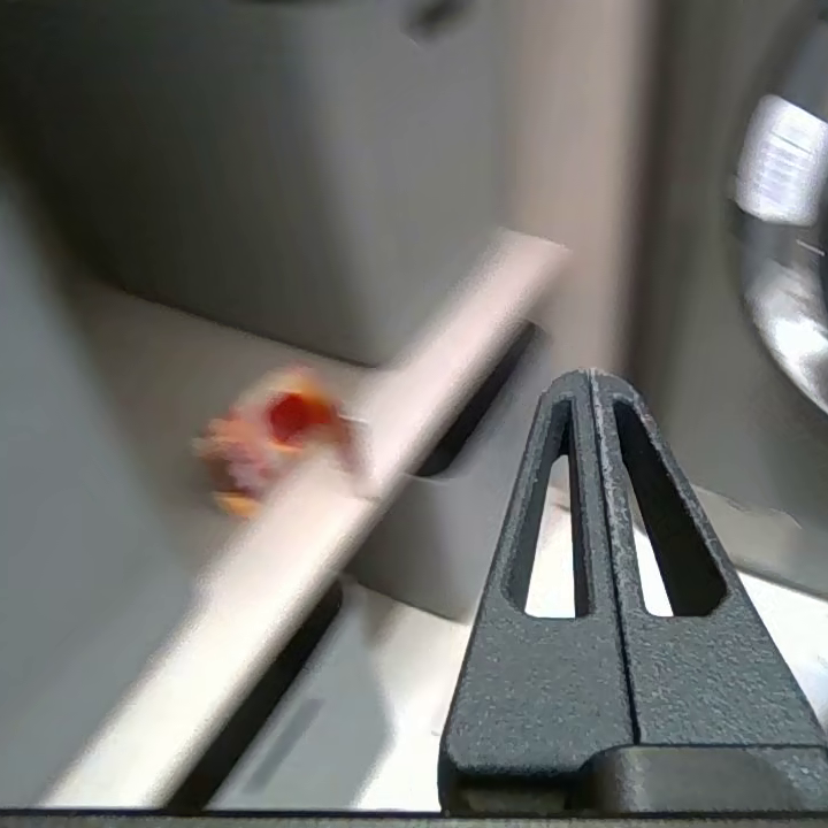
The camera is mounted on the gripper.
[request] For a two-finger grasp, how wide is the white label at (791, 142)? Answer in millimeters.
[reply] 68mm.
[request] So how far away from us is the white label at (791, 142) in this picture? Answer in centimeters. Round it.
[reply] 60cm.
